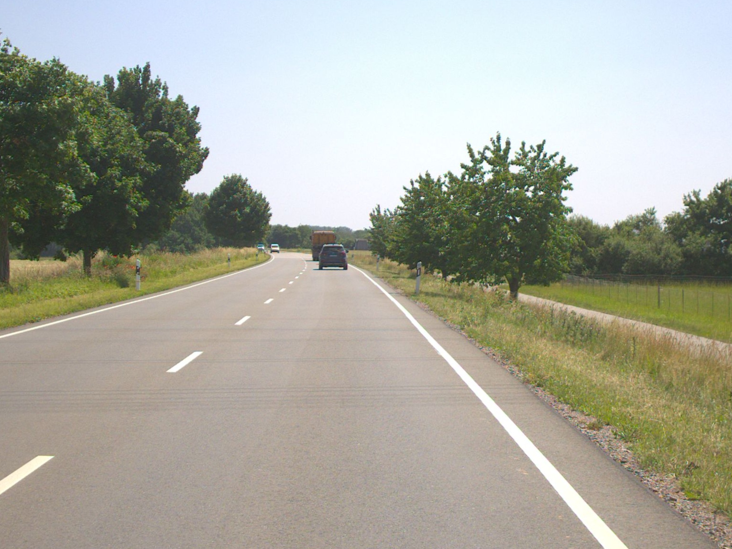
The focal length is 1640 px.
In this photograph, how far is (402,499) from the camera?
32.5ft

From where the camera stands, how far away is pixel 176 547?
8.24 meters

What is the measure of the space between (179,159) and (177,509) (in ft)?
170

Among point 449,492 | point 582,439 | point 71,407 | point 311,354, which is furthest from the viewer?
point 311,354

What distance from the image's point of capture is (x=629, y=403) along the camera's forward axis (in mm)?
16172

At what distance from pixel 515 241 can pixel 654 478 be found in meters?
42.6

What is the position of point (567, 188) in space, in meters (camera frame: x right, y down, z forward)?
(6.26, -2.66, 50.83)

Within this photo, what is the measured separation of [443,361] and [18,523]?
13128 mm

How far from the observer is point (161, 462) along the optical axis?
11.5 metres

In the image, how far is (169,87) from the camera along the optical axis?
76.1 m

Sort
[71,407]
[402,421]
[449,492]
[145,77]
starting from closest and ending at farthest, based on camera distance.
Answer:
[449,492] → [402,421] → [71,407] → [145,77]

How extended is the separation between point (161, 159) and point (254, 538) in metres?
51.8

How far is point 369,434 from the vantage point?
13325 millimetres

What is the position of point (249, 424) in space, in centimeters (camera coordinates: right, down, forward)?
(-100, 128, 1405)

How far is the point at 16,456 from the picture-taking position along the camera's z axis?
11797 mm

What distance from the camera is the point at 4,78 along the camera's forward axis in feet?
142

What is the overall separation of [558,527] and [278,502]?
5.58 feet

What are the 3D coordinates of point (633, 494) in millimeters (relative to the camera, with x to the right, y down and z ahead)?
(1657, 1356, 10159)

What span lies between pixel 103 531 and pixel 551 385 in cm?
1017

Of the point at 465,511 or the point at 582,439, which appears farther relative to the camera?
the point at 582,439

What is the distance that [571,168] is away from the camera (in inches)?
1996

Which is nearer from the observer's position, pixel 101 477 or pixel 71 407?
pixel 101 477
